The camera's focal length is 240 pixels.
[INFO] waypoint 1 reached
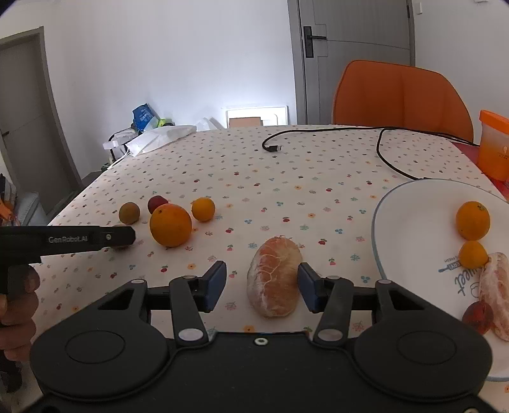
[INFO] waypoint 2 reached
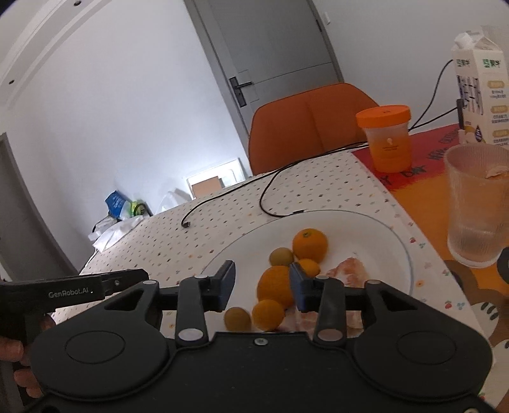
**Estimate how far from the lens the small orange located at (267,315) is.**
approximately 17.7 cm

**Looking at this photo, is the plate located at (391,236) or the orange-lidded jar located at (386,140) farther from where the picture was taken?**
the orange-lidded jar

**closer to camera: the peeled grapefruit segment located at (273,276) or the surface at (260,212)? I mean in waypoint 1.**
the peeled grapefruit segment located at (273,276)

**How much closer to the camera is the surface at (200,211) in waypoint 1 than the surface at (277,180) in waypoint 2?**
28.7 cm

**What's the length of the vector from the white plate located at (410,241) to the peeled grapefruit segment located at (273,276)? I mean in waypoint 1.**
approximately 11.9 cm

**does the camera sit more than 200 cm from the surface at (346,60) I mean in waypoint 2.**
no

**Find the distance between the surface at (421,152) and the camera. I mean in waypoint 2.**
approximately 39.2 cm

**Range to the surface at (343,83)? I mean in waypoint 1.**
approximately 57.6 cm

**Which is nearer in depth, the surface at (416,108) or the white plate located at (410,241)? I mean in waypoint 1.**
the white plate located at (410,241)

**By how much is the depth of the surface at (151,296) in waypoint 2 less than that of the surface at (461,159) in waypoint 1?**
23.3 cm

